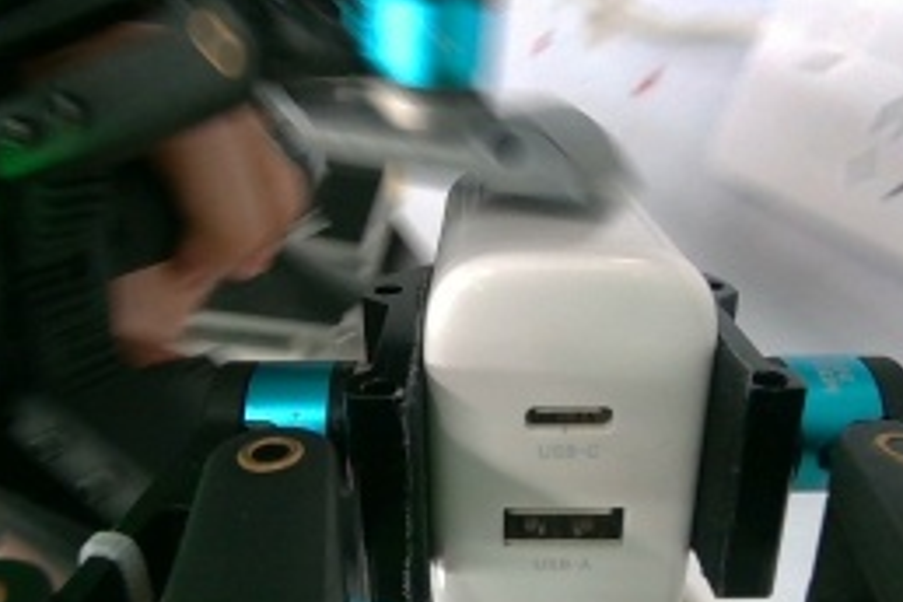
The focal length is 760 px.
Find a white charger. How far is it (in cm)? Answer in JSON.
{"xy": [568, 323], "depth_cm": 8.0}
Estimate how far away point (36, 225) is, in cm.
12.2
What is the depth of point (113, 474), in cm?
12.0
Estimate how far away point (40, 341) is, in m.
0.126
